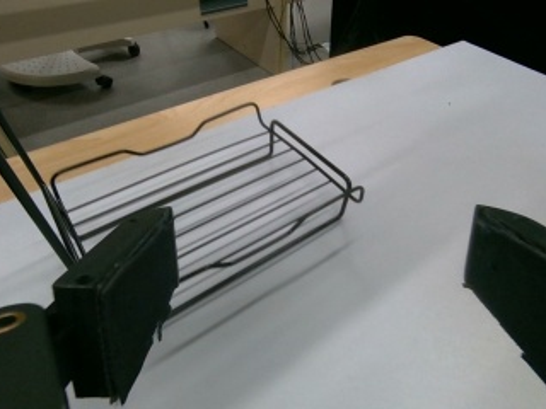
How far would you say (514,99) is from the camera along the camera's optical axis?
19.05 inches

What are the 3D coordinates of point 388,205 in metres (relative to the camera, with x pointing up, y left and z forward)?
(-0.001, -0.107, 0.341)

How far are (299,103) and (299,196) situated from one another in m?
0.168

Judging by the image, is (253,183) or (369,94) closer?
(253,183)

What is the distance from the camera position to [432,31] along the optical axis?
128.5 centimetres

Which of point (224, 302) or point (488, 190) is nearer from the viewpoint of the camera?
point (224, 302)

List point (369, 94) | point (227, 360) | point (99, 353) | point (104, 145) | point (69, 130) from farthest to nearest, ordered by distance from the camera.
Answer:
point (69, 130) → point (369, 94) → point (104, 145) → point (227, 360) → point (99, 353)

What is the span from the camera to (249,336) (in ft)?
0.824

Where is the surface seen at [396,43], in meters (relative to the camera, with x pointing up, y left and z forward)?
(0.290, -0.222, 0.658)

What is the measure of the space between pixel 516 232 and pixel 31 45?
142.0cm

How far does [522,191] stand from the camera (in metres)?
0.358

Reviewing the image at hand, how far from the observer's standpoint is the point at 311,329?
0.255 m

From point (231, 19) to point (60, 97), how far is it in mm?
890

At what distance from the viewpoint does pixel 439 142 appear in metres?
0.413

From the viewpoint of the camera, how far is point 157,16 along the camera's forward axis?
4.307ft

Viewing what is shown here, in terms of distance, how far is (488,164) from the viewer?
0.387m

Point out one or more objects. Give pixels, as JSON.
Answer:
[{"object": "black wire rack", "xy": [210, 212]}]

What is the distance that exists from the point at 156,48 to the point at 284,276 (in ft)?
6.521
